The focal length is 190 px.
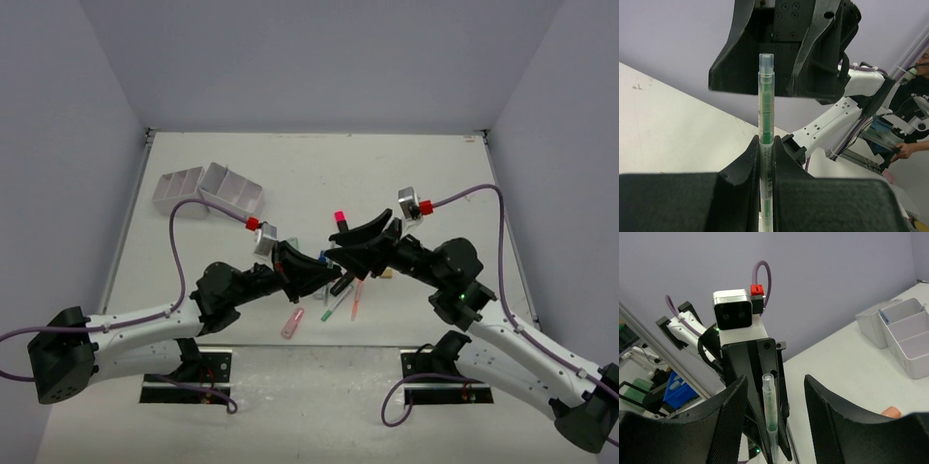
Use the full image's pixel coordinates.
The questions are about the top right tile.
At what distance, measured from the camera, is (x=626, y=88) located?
56.5cm

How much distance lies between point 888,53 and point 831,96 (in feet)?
1.94

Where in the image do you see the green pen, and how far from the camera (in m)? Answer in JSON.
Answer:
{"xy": [766, 120], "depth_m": 0.114}

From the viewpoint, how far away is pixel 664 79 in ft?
2.35

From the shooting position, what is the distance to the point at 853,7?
0.736 ft

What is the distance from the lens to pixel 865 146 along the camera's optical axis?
111.6 centimetres

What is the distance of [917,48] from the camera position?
1.899 ft

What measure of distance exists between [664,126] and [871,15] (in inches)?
27.00

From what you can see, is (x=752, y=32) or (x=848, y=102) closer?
(x=752, y=32)

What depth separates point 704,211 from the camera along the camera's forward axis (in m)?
0.03

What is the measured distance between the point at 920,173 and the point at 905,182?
0.19 meters

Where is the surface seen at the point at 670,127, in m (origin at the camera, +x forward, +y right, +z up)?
(0.521, -0.296, -0.029)

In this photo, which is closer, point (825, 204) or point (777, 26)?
point (825, 204)

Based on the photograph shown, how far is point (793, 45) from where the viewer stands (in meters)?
0.17

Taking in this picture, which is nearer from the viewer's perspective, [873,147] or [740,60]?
[740,60]

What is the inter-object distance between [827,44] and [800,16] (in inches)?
1.43

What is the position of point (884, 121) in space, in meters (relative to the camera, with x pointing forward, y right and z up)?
(1.240, 0.712, -0.027)

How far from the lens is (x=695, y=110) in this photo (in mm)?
639
